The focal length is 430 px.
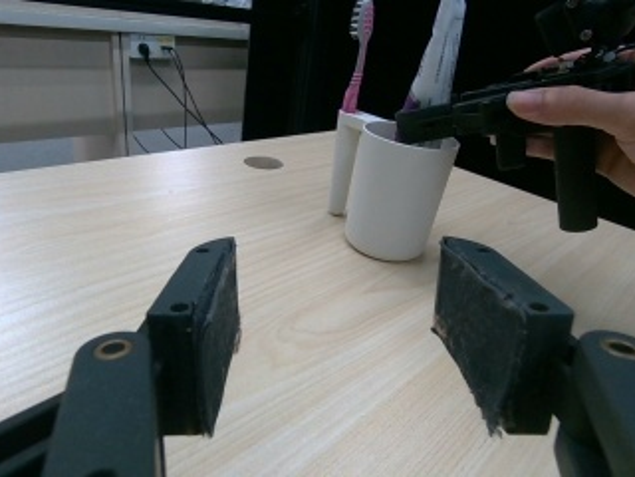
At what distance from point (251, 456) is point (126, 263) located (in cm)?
17.0

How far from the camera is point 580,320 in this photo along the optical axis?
31.5 centimetres

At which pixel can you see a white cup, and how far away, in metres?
(397, 187), 0.317 metres

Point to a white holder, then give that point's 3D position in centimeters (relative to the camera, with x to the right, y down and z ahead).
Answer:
[342,158], at (2.1, -7.0, 38.0)

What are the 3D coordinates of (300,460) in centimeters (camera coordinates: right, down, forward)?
(-0.7, 9.6, 18.6)

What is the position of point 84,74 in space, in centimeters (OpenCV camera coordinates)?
(-75.2, -52.8, 135.8)

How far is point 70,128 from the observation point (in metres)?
1.40

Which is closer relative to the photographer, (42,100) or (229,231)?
(229,231)

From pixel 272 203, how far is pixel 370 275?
0.455ft

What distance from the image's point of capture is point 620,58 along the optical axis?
0.880ft

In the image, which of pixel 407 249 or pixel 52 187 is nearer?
pixel 407 249

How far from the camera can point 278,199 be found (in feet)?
1.41

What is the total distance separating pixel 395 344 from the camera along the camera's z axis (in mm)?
261

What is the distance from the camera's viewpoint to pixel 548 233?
452 millimetres

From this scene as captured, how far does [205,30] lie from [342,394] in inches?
62.47

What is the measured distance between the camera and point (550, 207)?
20.61 inches

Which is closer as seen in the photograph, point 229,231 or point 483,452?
point 483,452

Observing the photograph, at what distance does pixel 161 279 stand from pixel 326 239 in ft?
0.47

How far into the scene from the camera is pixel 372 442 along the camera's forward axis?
19.9 cm

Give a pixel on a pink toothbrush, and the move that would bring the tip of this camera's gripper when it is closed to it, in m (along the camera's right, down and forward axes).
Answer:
(352, 98), offset (0.023, -0.127, 0.254)
